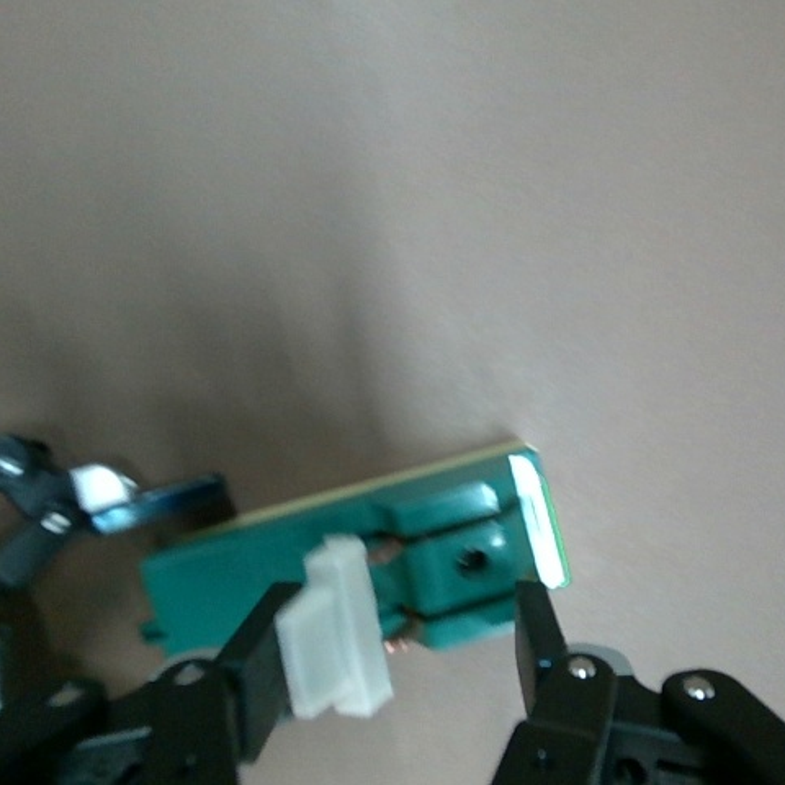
Input: To point directly at the narrow green rectangular load switch, which way does the arm need to shift in the wrist camera view, upward or downward?
Output: up
Input: Along the approach direction, how far must the gripper still advance to reach the narrow green rectangular load switch? (Unit: m)
Output: 0.008
Input: Tell me if the narrow green rectangular load switch is further right than the fingers.
Output: yes
